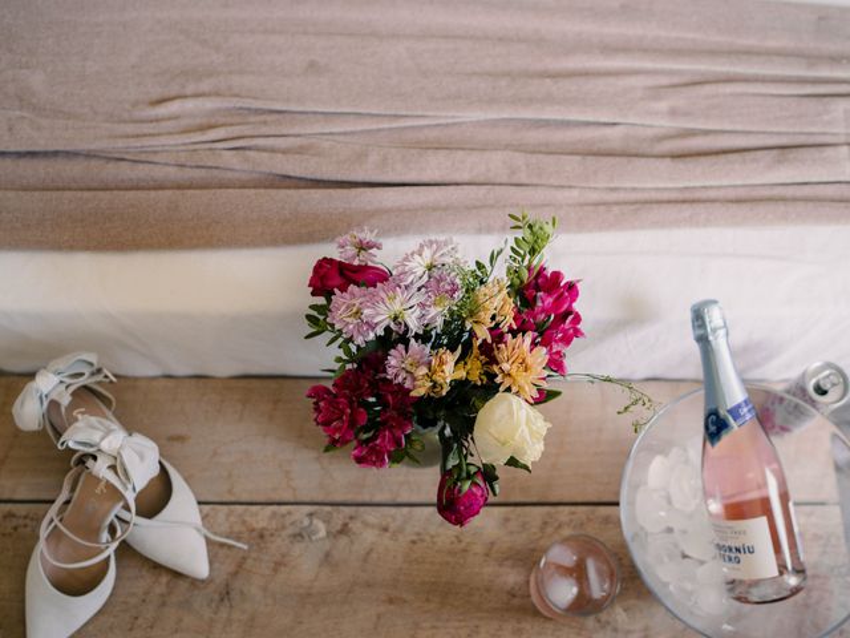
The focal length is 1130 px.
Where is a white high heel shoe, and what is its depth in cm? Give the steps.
Position in the image: (158, 501)
Endpoints: (44, 368), (209, 573)
Size in pixels = √((209 - 44)² + (573 - 368)²) = 263 px
Actual size ≈ 25.8 cm
Depth = focal length × actual size / size in pixels = 1130 × 25.8 / 263 = 110.9 cm
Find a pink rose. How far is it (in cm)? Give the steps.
Position in the image: (343, 277)
Endpoints: (310, 278), (388, 273)
Size in pixels = √((388 - 310)² + (278 - 273)²) = 78 px
Actual size ≈ 6.3 cm
Depth = focal length × actual size / size in pixels = 1130 × 6.3 / 78 = 91.3 cm
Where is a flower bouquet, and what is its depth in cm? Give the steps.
Position in the image: (445, 356)
Endpoints: (310, 388), (583, 335)
Size in pixels = √((583 - 310)² + (388 - 335)²) = 278 px
Actual size ≈ 22.6 cm
Depth = focal length × actual size / size in pixels = 1130 × 22.6 / 278 = 91.9 cm
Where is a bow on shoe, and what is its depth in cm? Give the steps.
Position in the image: (56, 387)
Endpoints: (15, 419), (96, 356)
Size in pixels = √((96 - 15)² + (419 - 356)²) = 103 px
Actual size ≈ 9.9 cm
Depth = focal length × actual size / size in pixels = 1130 × 9.9 / 103 = 108.6 cm
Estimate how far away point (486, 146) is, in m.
1.114
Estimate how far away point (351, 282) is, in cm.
90.9
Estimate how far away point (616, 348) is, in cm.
113.3
